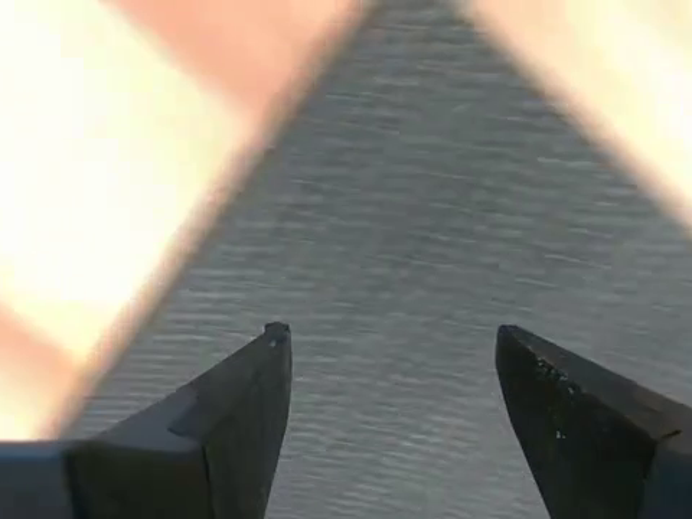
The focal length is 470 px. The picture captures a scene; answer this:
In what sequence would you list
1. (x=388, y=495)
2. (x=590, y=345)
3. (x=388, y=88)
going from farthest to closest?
(x=388, y=495) > (x=590, y=345) > (x=388, y=88)

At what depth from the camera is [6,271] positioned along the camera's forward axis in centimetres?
16.0

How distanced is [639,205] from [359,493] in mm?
142

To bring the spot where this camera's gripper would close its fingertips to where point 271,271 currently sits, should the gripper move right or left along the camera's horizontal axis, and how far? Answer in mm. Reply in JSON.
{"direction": "left", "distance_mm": 37}

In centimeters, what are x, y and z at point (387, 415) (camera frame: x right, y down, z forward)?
(1.5, 5.6, 16.8)

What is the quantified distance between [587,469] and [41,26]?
171mm

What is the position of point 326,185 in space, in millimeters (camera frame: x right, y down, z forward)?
(-6, -23, 143)

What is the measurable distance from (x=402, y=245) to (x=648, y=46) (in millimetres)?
88

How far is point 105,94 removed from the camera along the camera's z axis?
13.9cm

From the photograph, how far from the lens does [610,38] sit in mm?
126

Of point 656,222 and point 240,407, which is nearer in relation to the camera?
point 240,407

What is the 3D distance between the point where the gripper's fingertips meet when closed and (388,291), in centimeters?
4.5

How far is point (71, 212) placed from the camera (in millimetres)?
151

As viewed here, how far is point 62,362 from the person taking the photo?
0.170 metres

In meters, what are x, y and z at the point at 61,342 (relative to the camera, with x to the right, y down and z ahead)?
(-0.101, 0.029, 0.167)

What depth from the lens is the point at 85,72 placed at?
0.449 ft

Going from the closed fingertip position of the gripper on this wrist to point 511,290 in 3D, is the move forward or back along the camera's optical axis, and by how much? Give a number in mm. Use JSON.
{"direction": "forward", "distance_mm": 41}

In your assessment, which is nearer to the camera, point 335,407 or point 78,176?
point 78,176

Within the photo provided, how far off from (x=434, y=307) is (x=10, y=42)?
14.9 cm

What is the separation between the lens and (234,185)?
0.474 feet

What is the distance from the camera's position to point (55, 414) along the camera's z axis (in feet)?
0.582

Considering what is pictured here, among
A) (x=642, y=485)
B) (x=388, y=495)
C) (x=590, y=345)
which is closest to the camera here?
(x=642, y=485)

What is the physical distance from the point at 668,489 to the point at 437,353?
103mm

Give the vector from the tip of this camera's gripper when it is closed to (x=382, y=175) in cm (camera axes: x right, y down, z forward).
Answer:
(-0.2, -4.5, 3.2)

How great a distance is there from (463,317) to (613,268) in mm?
49

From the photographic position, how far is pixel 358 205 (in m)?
0.144

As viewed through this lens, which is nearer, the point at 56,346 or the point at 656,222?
the point at 656,222
